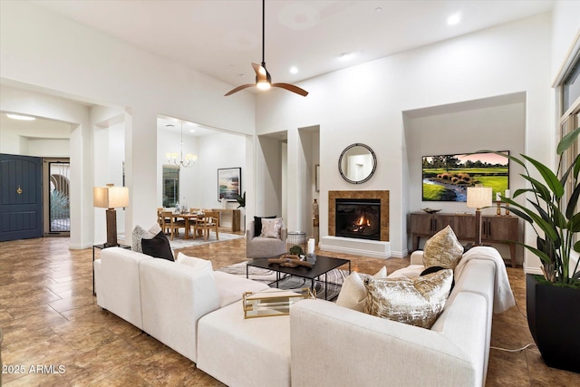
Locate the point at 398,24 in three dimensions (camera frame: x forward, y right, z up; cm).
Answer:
(448, 167, 260)

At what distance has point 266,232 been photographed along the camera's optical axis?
17.1 feet

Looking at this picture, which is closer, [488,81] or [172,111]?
[488,81]

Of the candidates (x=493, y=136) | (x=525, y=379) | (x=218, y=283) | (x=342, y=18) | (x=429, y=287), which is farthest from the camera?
(x=493, y=136)

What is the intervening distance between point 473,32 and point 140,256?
228 inches

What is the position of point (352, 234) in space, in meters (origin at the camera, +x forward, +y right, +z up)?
(6.17, 1.33, -0.86)

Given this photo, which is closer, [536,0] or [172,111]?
[536,0]

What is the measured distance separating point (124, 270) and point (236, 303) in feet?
3.76

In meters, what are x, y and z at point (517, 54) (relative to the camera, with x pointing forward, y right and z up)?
(4.45, 3.47, 2.12)

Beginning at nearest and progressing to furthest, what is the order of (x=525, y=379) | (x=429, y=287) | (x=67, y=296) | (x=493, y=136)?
(x=429, y=287) → (x=525, y=379) → (x=67, y=296) → (x=493, y=136)

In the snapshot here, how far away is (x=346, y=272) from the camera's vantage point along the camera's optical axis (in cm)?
451

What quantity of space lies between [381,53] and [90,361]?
6.02 metres

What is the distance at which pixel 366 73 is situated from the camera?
5.84 metres

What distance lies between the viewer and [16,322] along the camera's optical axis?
2.80 meters

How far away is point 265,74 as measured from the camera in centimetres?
337

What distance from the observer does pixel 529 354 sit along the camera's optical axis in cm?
231

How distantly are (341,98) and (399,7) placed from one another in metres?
2.24

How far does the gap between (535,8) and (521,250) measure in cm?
373

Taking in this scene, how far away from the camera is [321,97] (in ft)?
21.2

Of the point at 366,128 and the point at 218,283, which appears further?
the point at 366,128

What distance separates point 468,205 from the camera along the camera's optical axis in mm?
4031

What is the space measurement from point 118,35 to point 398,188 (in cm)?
550

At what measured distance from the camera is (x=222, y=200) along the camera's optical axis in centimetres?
990
